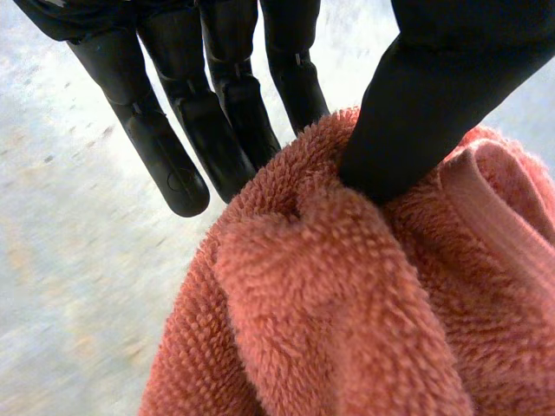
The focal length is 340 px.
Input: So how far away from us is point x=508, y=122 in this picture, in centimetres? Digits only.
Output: 94.5
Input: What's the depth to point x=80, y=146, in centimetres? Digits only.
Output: 57.1
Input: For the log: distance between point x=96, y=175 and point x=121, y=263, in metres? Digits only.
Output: 0.158
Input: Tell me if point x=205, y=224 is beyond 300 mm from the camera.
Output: Yes
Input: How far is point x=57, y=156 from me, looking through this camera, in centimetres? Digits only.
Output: 55.3
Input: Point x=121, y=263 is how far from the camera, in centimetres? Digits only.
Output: 51.4
